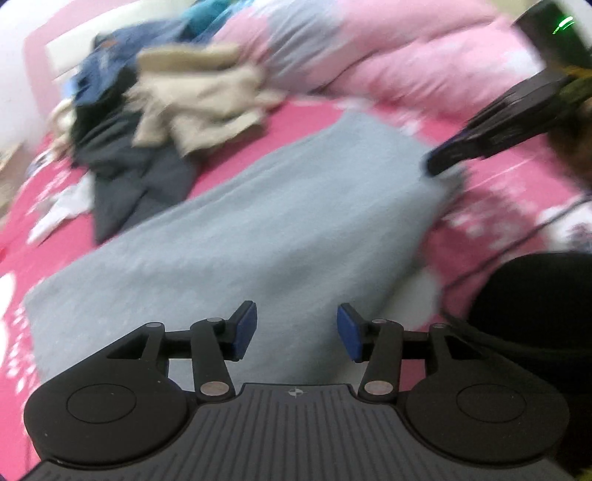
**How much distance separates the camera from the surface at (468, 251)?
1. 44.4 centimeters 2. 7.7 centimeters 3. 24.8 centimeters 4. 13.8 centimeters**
3. 24.8 centimeters

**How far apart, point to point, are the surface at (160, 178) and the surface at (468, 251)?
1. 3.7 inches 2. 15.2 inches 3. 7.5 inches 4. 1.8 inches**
2. 15.2 inches

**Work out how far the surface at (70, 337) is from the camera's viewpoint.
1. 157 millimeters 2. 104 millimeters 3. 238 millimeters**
1. 157 millimeters

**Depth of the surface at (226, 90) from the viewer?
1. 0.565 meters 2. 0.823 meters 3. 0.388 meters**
3. 0.388 meters

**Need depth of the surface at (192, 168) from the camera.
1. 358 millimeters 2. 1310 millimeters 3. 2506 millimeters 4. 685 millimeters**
1. 358 millimeters

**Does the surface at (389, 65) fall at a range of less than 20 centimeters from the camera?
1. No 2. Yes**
1. No

